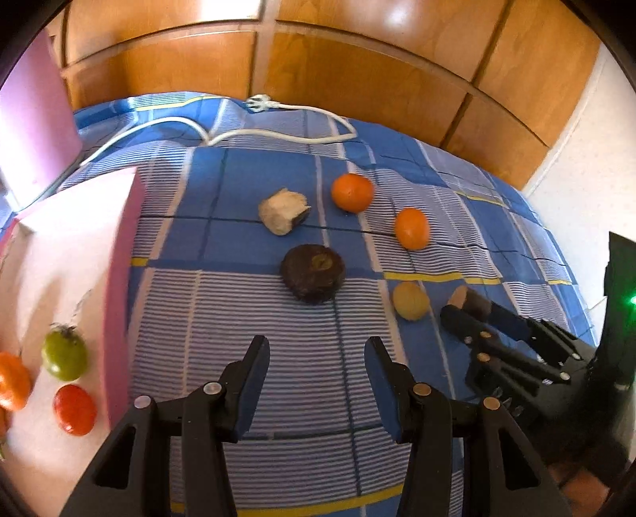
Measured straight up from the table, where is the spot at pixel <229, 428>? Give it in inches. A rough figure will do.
about 2 inches
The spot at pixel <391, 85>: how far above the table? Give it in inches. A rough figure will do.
about 4 inches
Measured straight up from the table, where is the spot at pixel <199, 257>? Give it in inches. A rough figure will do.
about 0 inches
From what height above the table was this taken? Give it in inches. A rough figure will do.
about 5 inches
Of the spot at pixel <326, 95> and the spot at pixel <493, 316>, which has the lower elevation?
the spot at pixel <493, 316>
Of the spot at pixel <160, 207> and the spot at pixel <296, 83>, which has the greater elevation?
the spot at pixel <296, 83>
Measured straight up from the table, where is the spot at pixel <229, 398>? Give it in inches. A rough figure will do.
about 2 inches
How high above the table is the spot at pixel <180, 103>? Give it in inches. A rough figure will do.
about 1 inch
